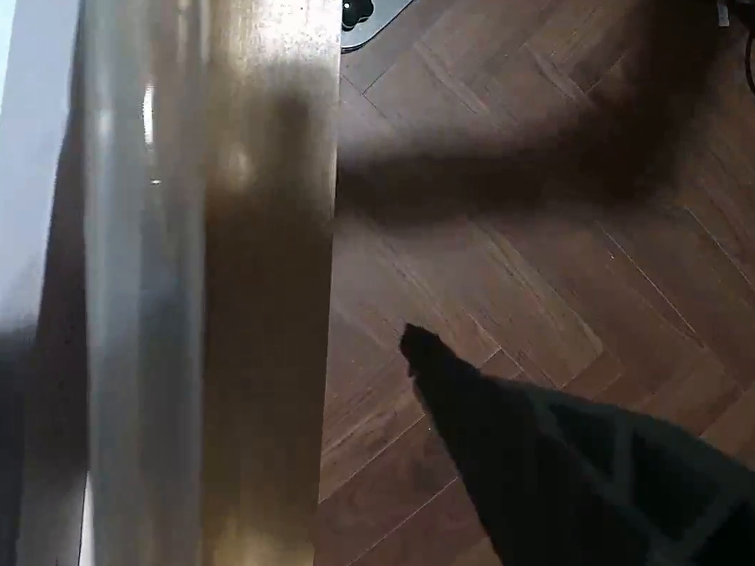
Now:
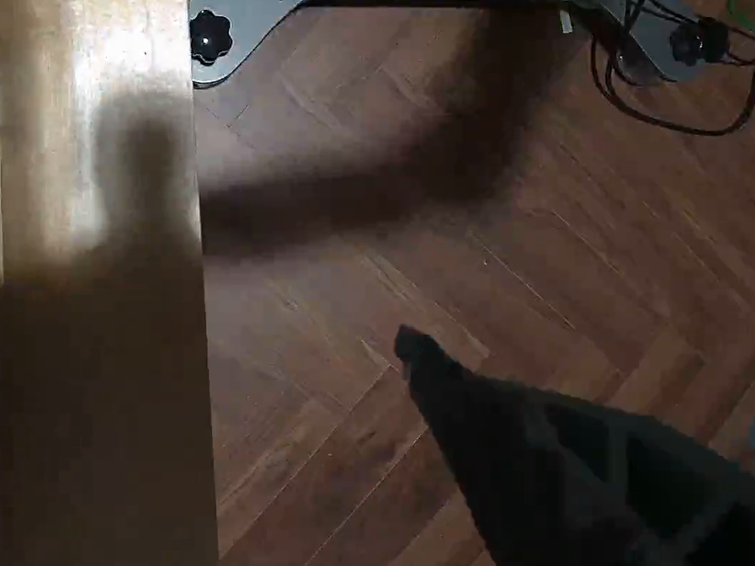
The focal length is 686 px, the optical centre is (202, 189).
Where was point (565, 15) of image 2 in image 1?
[723, 8]
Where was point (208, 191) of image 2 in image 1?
[342, 158]
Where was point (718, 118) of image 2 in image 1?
out of view
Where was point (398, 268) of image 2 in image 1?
[521, 252]
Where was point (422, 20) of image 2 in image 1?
[574, 2]
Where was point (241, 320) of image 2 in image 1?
[360, 287]
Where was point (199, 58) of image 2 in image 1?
[344, 20]
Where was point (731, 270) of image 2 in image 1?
out of view
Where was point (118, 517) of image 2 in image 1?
[237, 415]
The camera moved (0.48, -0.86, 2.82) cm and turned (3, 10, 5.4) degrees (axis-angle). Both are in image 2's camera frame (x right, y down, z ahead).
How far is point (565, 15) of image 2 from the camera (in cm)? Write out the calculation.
Same point in image 1: (723, 8)
Lens distortion: too large to triangulate
Depth: about 102.8 cm
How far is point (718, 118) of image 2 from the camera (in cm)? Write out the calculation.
Same point in image 1: out of view, so can't triangulate
Depth: about 107.0 cm
